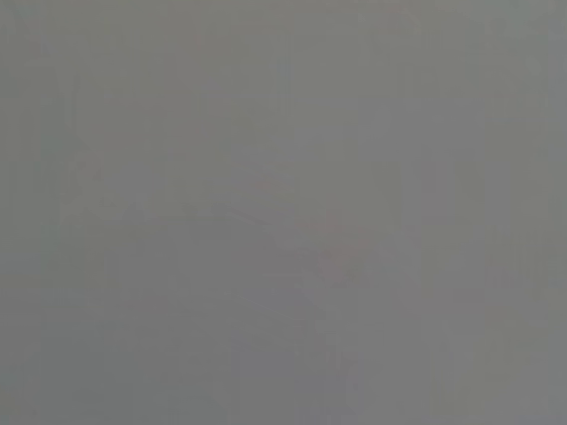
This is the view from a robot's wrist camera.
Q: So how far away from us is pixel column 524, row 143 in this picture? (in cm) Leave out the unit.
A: 26.7
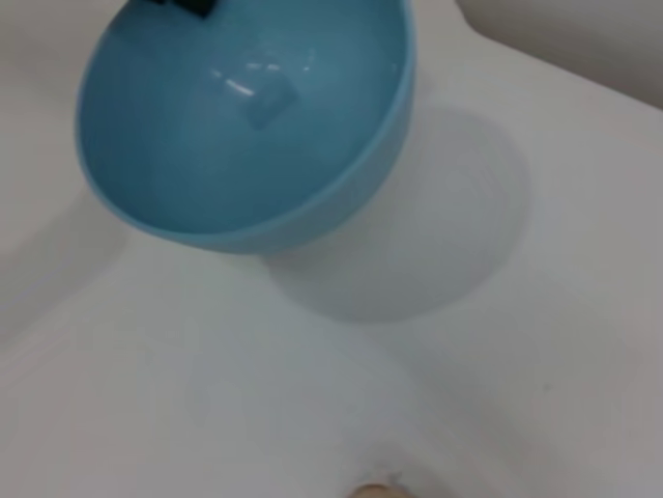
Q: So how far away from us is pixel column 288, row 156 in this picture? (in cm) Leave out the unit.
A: 33.5
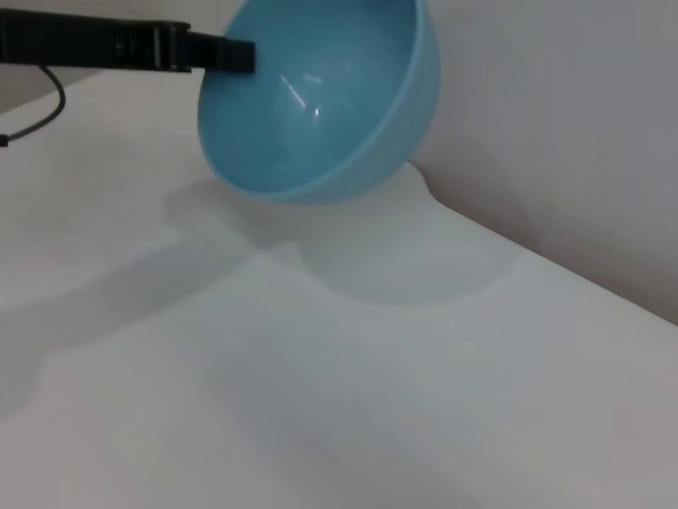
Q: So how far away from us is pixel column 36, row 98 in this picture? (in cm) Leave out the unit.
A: 70.7
